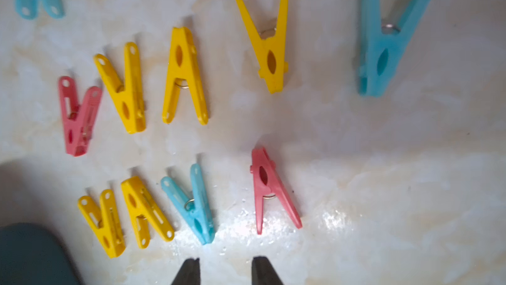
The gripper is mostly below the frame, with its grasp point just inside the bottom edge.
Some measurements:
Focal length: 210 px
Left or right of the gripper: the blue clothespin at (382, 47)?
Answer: right
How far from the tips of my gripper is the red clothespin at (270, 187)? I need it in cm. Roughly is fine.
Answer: 6 cm
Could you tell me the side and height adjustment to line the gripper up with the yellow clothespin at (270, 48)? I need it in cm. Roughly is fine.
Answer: right 3 cm, up 9 cm
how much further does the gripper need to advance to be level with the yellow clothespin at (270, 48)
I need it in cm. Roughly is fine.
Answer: 7 cm
